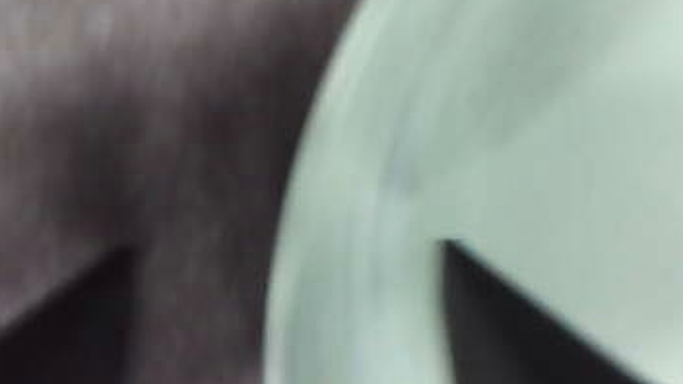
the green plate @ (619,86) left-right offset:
right: 5.0 centimeters
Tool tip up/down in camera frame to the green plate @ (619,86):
up
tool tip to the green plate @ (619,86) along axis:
1.8 centimeters
